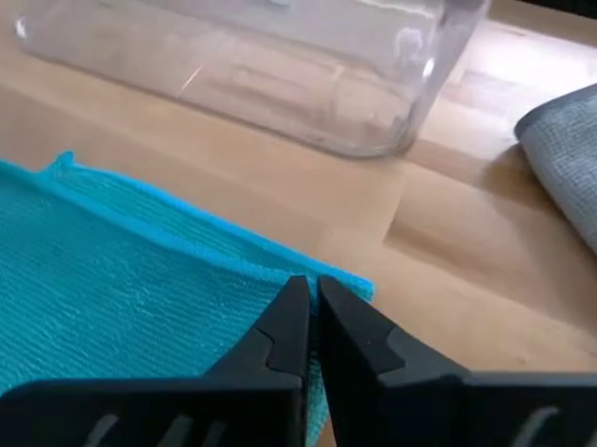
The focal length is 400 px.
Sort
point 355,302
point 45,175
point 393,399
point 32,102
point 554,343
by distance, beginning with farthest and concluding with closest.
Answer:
point 32,102 > point 45,175 > point 554,343 > point 355,302 > point 393,399

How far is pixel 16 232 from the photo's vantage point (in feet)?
0.509

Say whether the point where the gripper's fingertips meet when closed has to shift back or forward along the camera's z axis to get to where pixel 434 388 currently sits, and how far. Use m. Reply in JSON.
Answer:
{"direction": "back", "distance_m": 0.067}

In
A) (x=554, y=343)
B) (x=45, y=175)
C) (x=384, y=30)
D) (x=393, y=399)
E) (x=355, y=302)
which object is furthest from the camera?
(x=384, y=30)

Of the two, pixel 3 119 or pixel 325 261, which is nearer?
pixel 325 261

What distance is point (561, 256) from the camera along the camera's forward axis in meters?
0.162

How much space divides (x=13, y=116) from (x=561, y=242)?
9.98 inches

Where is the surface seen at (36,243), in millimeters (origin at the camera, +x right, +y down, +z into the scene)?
(-104, 8, 153)

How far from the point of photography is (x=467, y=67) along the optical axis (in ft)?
0.703

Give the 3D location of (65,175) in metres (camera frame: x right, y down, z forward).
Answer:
(-0.102, -0.021, 0.169)

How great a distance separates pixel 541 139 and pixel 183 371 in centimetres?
16.9

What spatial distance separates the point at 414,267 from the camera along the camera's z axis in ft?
0.517

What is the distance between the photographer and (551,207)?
0.173 m

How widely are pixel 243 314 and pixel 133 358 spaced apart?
0.132 ft

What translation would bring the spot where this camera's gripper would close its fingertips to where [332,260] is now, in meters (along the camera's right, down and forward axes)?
(0.009, -0.005, 0.049)

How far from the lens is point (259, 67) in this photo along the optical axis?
21.1 centimetres

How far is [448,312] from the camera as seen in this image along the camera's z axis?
149 mm

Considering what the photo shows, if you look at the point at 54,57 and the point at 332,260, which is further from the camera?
the point at 54,57

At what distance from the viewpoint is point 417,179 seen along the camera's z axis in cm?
17.8

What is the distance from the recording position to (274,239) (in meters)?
0.161

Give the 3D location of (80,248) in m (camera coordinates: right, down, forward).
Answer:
(-0.086, 0.010, 0.153)

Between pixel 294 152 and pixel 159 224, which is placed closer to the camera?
pixel 159 224

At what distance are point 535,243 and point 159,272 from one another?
14.7 cm

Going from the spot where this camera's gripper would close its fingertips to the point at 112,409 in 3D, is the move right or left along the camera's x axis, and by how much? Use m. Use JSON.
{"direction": "left", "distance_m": 0.021}

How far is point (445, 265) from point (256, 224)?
76 mm

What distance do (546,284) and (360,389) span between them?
122 mm

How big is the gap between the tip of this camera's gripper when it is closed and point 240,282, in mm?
47
